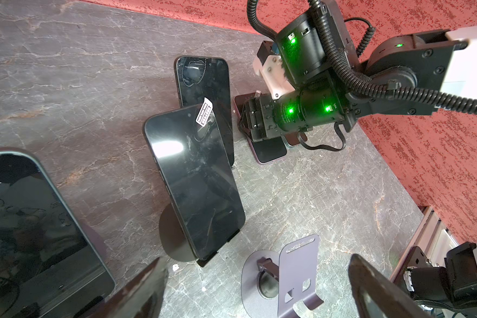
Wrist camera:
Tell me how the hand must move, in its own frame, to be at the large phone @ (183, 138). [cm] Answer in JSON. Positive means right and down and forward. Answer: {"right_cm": -7.0, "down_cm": -2.7, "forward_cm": 10.5}
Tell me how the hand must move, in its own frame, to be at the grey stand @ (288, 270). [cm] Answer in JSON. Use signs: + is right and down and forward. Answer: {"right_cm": 3.3, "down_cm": 9.5, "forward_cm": 6.3}
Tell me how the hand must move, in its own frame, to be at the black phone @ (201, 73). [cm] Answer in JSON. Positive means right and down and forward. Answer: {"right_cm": -6.6, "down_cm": -7.7, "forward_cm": 18.5}
